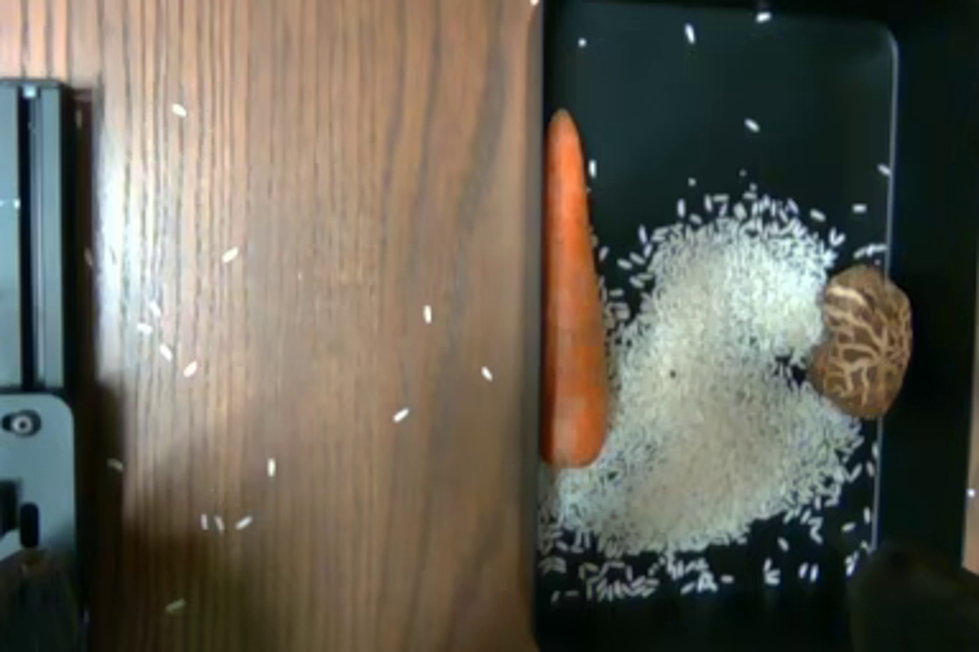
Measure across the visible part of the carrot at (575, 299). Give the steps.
Real span ≈ 12.7 cm
Opposite edges: (574, 465), (578, 131)
Span in pixels = √((578 − 574)² + (465 − 131)²) = 334 px
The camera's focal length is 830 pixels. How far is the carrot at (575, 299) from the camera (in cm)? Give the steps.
Depth = focal length × real span ÷ span in pixels = 830 × 12.7 ÷ 334 = 31.6 cm
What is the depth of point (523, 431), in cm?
33.7
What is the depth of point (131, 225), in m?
0.298
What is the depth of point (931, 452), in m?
0.353
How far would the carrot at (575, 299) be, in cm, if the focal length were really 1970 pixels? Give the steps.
Depth = focal length × real span ÷ span in pixels = 1970 × 12.7 ÷ 334 = 74.9 cm
